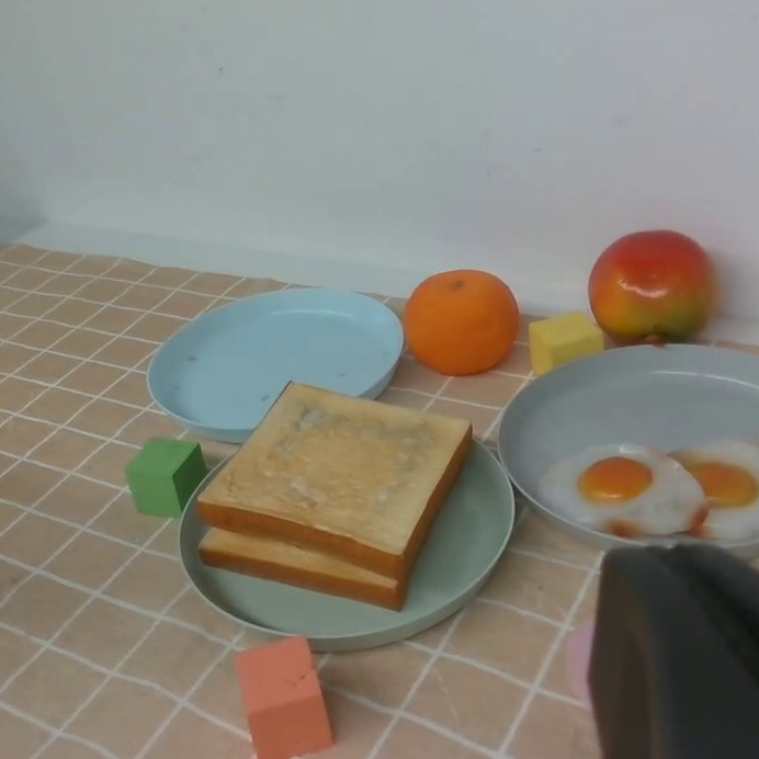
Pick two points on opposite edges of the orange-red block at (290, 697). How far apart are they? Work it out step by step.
Real span ≈ 3.5 cm
Endpoints: (244, 709), (322, 690)
Apparent span = sqrt((322 - 244)^2 + (709 - 690)^2) = 80 px
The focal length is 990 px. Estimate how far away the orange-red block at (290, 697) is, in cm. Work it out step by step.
Distance from the camera = focal length * real span / apparent span = 990 * 3.5 / 80 = 43.3 cm
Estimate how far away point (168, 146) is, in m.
0.851
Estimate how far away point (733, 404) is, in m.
0.583
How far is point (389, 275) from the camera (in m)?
0.792
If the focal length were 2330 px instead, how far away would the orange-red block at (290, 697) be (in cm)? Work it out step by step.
Distance from the camera = focal length * real span / apparent span = 2330 * 3.5 / 80 = 101.9 cm
